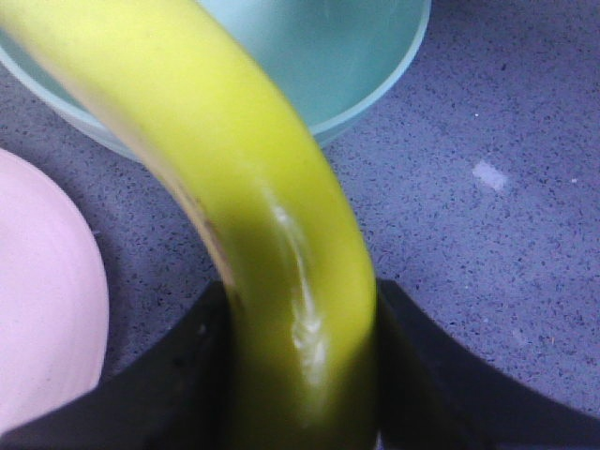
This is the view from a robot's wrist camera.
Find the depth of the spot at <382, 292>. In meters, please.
about 0.105 m
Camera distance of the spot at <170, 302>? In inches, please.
about 9.3 in
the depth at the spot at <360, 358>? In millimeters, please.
about 77 mm
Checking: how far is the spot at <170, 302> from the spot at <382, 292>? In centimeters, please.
about 15.9 cm
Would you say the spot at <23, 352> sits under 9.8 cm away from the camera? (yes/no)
no
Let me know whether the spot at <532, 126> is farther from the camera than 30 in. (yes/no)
no
